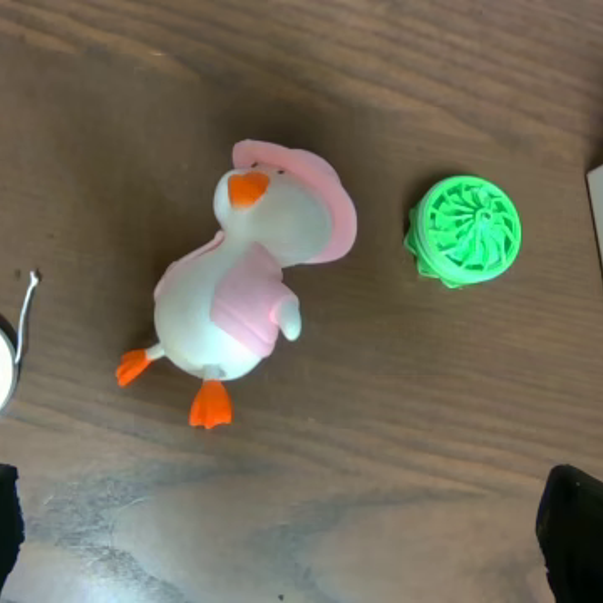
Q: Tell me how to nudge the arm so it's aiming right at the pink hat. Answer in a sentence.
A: The end effector points straight at the pink hat after shifting 1.5 centimetres to the right and 2.4 centimetres up.
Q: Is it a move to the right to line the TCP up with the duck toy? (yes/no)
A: no
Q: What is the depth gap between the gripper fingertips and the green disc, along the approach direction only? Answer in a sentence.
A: Measured along the approach axis, the fingertips are short of the green disc by 17.1 centimetres.
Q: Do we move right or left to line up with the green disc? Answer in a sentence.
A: Compared with the jaws, the green disc is off to the right.
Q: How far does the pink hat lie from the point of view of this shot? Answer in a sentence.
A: The camera is separated from the pink hat by 22.5 centimetres.
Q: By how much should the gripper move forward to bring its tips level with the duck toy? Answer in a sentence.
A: Depth-wise, along the approach, the duck toy lies in front of the fingers by 11.5 centimetres.
